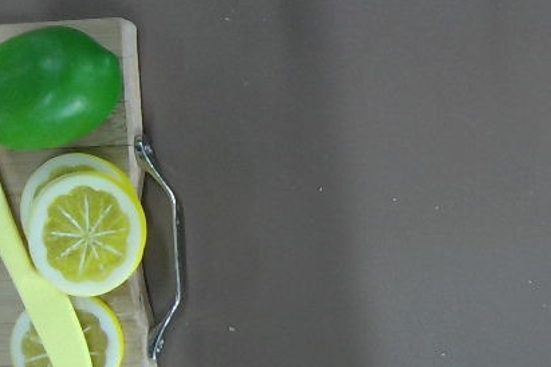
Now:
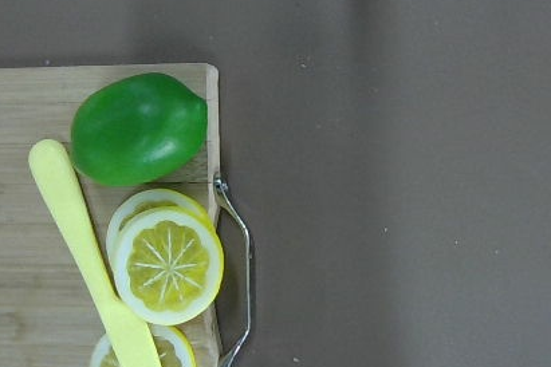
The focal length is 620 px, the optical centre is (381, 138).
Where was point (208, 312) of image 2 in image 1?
[134, 282]
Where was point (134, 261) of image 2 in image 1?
[50, 230]
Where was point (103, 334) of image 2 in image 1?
[23, 309]
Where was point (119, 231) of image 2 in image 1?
[34, 199]
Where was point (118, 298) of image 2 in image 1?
[35, 269]
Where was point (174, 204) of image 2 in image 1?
[91, 168]
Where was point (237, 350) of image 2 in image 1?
[168, 321]
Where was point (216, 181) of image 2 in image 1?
[137, 144]
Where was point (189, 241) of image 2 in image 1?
[108, 207]
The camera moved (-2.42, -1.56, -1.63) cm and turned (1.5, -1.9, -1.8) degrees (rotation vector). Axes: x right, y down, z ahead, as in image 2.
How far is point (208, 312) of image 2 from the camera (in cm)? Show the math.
Match in image 1: (134, 282)
Lens distortion: small
With the camera's turn undone = (134, 282) rotated by (-1.5, 1.9, 1.8) degrees = (151, 290)
Disparity in x = 151 - 208 = -57 px
Pixels from centre = 151 - 381 = -230 px
Depth = (focal length * move right - pixels from centre * move ahead) / disparity = (620 * (-2.42) - (-230) * (-1.63)) / (-57) = (-1500.4 - 374.9) / (-57) = -1875.3 / (-57) = 32.9 cm
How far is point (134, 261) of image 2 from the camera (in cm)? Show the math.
Match in image 1: (50, 230)
Lens distortion: small
With the camera's turn undone = (50, 230) rotated by (-1.5, 1.9, 1.8) degrees = (72, 235)
Disparity in x = 72 - 134 = -62 px
Pixels from centre = 72 - 381 = -309 px
Depth = (focal length * move right - pixels from centre * move ahead) / disparity = (620 * (-2.42) - (-309) * (-1.63)) / (-62) = (-1500.4 - 503.67) / (-62) = -2004.07 / (-62) = 32.3 cm
